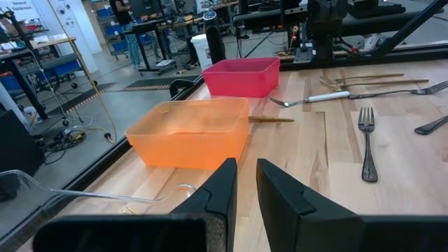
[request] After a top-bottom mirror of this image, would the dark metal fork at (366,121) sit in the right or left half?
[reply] right
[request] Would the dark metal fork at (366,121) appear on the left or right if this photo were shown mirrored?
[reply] left
